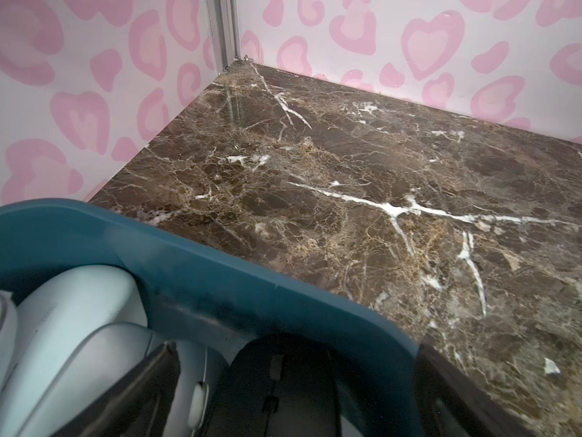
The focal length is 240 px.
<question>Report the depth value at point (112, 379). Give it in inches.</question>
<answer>4.3 inches.</answer>
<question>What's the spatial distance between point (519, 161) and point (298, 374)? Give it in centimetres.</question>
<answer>33.9 centimetres.</answer>
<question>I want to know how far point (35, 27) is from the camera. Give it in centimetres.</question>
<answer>19.2 centimetres.</answer>
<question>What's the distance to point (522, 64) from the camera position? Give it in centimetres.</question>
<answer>30.3 centimetres.</answer>
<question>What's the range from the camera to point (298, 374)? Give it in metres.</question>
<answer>0.116 metres.</answer>
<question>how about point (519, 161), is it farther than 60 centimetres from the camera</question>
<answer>No.</answer>
